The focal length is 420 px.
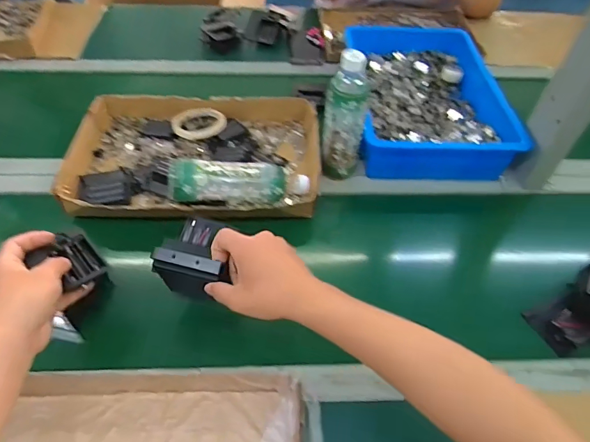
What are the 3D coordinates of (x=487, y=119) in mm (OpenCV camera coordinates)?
(369, -194, 809)

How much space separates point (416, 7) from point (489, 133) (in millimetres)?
633

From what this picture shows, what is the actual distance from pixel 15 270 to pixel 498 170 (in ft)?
2.459

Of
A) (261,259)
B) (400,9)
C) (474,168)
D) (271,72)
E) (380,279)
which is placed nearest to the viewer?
(261,259)

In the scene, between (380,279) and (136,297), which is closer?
(136,297)

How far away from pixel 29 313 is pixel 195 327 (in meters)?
0.250

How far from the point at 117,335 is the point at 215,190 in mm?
259

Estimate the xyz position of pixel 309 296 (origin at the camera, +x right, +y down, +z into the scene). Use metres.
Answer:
(0.014, 0.075, 0.420)

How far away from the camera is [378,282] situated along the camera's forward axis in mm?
1449

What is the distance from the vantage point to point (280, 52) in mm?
1076

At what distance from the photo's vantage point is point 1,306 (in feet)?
1.341

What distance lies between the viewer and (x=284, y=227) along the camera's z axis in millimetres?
696

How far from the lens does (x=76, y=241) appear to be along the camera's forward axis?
21.51 inches

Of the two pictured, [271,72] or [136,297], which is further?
[271,72]

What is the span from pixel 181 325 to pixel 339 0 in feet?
3.541

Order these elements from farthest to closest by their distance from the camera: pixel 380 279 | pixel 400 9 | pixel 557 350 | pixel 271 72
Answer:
pixel 380 279
pixel 400 9
pixel 271 72
pixel 557 350

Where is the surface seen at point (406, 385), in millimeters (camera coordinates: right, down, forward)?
(101, 150, 383)

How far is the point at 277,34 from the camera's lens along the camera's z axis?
3.457 feet

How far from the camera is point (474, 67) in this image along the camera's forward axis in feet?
2.891

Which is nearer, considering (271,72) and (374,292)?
(271,72)

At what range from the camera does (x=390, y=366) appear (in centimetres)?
39.0

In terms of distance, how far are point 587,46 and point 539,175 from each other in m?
0.213

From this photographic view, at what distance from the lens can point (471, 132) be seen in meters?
0.771
